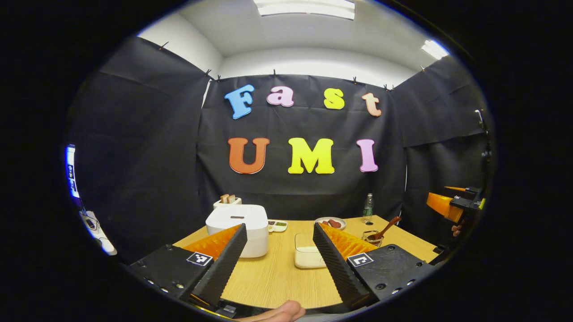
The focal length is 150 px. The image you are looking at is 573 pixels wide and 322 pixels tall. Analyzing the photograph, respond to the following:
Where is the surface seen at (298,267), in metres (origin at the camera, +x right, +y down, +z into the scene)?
(0.041, 0.397, 0.357)

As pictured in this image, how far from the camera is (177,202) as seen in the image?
68.9 centimetres

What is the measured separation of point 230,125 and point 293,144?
0.496 metres

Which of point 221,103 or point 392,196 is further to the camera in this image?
point 221,103

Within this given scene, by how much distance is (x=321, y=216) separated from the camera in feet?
3.041

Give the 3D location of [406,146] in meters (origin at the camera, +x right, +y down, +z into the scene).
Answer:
(0.959, -0.157, 0.828)

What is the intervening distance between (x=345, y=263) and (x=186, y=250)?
0.106 meters

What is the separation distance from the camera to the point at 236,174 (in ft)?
3.074

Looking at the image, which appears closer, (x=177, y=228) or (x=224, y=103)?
(x=177, y=228)

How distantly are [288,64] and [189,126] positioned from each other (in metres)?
1.085

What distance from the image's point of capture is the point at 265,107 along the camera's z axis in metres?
1.003

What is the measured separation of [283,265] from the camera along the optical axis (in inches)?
14.43

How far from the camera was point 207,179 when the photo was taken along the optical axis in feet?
3.039

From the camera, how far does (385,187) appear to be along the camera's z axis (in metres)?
0.864

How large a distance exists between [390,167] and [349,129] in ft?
1.522

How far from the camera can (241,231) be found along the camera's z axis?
0.403 feet

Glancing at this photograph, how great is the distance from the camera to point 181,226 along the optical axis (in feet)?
2.202

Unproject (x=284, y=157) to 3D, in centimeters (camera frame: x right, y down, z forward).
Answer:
(-1.1, -4.5, 97.2)

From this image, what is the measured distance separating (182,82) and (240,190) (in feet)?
3.317

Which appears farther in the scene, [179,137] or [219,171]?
[219,171]

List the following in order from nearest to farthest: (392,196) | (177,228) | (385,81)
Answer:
(177,228), (392,196), (385,81)

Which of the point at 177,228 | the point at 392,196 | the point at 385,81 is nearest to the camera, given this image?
the point at 177,228

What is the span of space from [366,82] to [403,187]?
43.34 inches
